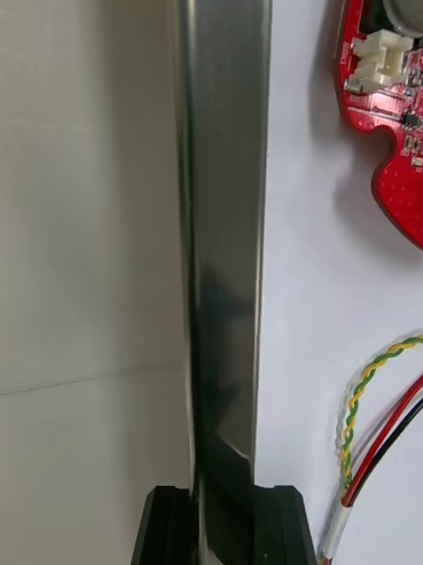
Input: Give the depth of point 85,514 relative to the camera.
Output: Point 85,514 sits 6.3 in from the camera.
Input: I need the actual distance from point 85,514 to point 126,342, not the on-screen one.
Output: The real-world distance between point 85,514 and point 126,342 is approximately 2.8 in.
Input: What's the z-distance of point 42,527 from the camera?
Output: From the lens, point 42,527 is about 6.2 in away.
